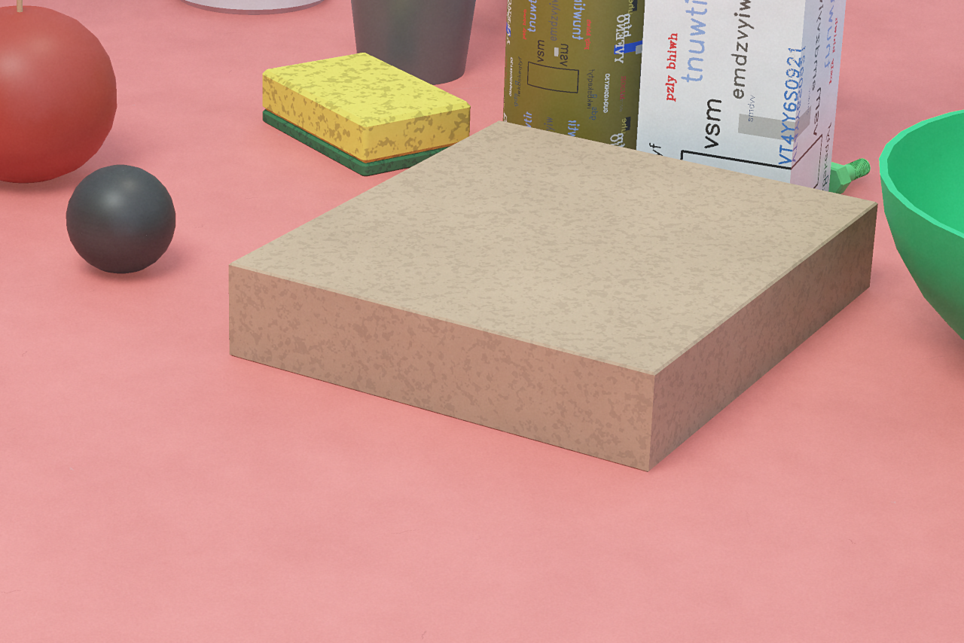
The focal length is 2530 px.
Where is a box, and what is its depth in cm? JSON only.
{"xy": [556, 289], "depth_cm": 89.9}
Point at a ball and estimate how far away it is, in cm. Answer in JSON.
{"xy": [120, 219], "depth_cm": 97.0}
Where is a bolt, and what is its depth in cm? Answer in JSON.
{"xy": [846, 174], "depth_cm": 110.3}
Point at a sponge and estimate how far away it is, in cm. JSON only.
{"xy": [363, 112], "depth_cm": 110.9}
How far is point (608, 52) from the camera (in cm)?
106.8
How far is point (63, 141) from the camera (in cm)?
105.7
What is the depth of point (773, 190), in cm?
100.1
